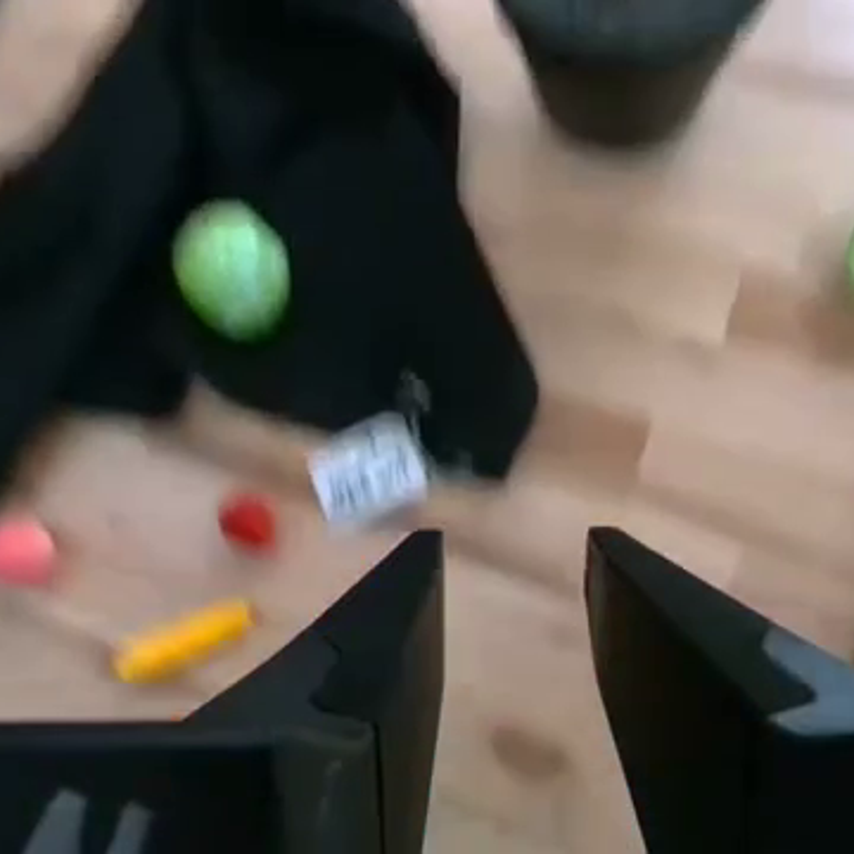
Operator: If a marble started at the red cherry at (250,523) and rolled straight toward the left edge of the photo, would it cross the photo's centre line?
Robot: No
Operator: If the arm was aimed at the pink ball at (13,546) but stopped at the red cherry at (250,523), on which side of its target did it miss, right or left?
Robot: Right
